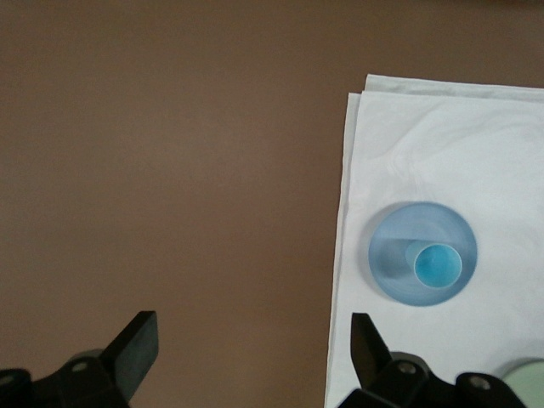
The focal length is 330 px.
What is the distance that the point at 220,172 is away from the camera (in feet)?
2.148

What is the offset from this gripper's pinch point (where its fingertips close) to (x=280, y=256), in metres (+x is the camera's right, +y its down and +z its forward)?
(0.023, 0.034, 0.493)

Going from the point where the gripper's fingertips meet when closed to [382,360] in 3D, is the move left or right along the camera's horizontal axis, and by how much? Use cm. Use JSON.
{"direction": "right", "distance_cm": 4.8}

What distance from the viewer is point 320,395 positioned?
2.207ft

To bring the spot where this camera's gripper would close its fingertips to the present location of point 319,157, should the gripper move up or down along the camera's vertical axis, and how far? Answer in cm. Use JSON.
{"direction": "up", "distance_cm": 15.8}

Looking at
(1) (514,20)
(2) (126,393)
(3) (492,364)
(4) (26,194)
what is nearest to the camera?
(2) (126,393)

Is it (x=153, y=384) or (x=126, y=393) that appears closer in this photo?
(x=126, y=393)

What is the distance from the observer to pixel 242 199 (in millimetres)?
655

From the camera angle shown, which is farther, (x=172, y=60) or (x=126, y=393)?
(x=172, y=60)

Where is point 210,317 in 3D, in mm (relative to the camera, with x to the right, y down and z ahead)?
(-133, 228, 682)

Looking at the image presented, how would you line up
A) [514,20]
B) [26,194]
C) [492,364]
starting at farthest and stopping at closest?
[26,194] → [492,364] → [514,20]

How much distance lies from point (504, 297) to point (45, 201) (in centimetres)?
94.5

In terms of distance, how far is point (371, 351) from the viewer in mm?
116

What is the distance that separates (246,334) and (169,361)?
0.182 m

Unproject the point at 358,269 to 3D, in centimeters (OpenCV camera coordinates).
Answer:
(16.3, 11.9, 64.1)

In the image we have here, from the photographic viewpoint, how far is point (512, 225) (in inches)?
23.83

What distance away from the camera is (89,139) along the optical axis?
0.674 m

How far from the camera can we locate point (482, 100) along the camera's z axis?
59.2 centimetres

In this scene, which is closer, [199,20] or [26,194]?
[199,20]

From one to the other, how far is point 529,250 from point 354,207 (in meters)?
0.330

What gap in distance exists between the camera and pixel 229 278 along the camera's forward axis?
0.671 metres

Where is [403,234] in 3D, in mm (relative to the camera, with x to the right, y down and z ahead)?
(243, 50, 621)

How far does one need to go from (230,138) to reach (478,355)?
641 mm

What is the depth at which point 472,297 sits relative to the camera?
62.4cm

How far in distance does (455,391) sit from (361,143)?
561mm

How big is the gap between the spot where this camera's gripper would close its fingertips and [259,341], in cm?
55.5

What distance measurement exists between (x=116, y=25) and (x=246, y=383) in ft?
2.541
